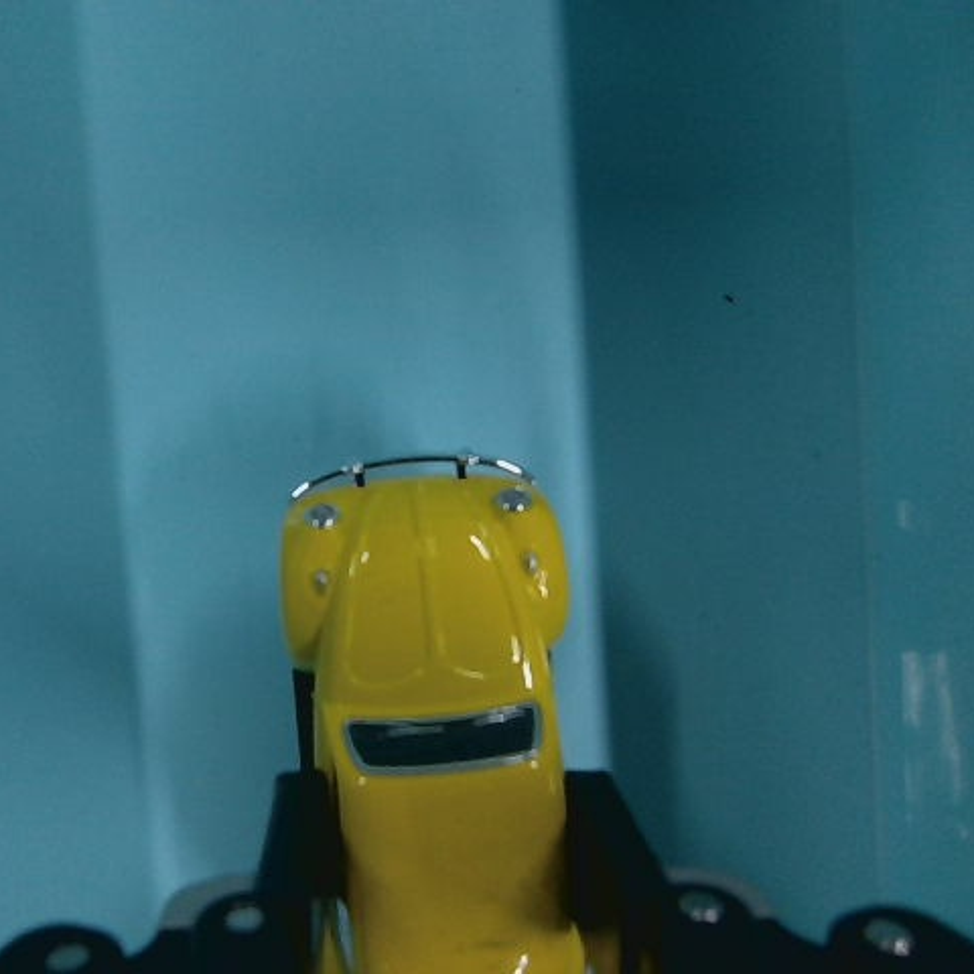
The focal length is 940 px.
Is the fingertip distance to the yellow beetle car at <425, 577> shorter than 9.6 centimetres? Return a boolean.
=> True
